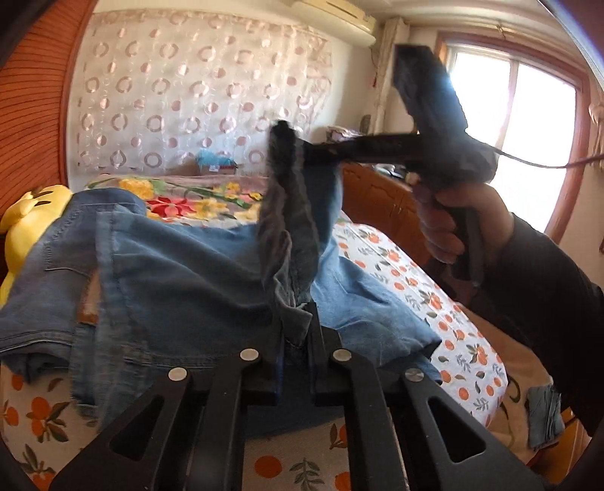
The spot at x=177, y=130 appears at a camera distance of 1499 millimetres.
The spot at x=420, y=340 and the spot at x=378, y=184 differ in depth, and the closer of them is the spot at x=420, y=340.
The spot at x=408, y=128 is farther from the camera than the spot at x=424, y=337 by 1483 millimetres.
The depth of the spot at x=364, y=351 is 175 millimetres.
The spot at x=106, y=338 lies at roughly 125 millimetres from the camera.
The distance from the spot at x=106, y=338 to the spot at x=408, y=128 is 2267 millimetres.
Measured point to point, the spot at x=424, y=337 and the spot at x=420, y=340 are 9 millimetres apart.
